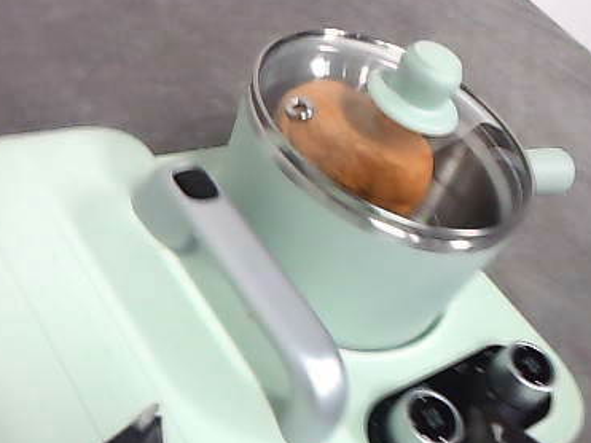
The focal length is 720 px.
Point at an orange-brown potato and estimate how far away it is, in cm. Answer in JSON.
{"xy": [357, 145], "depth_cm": 36.7}
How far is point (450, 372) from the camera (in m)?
0.394
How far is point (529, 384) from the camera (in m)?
0.384
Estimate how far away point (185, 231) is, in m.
0.315
